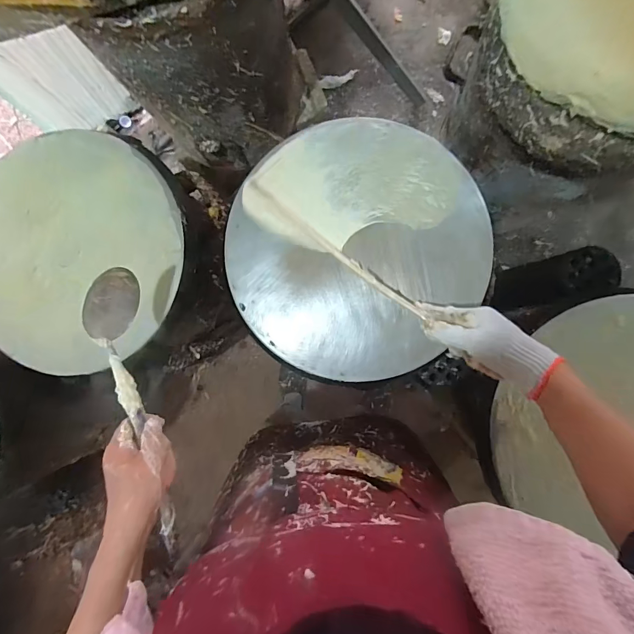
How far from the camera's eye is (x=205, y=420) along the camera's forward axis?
4.617ft

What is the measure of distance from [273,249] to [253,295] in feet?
0.253

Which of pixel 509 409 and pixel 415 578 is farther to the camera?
pixel 509 409

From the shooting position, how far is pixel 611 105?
476 millimetres

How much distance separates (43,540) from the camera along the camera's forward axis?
88.8 centimetres

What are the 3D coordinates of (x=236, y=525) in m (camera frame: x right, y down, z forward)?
(-0.100, 0.255, 0.453)

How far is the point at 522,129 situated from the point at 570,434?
1.477ft

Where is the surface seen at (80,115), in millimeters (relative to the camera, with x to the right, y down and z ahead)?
(-800, -682, 1219)

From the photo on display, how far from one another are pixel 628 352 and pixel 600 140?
29.9cm

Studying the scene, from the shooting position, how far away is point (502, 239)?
1.373 metres

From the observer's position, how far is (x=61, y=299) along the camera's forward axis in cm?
57.2

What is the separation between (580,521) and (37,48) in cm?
151.4

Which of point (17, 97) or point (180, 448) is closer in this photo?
point (17, 97)

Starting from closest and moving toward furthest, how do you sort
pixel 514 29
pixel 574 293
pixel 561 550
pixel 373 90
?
pixel 561 550 < pixel 514 29 < pixel 574 293 < pixel 373 90

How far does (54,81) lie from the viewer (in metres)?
1.042

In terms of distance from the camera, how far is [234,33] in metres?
0.585

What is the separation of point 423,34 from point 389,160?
47.64 inches

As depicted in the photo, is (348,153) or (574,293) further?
(574,293)

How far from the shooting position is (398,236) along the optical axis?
21.53 inches

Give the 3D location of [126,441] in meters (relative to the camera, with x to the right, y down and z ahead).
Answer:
(-0.209, 0.136, 0.401)

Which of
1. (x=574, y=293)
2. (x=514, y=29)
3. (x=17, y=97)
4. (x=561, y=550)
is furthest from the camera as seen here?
(x=17, y=97)

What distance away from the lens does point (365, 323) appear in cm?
55.0

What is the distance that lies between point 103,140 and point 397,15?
139.4 cm
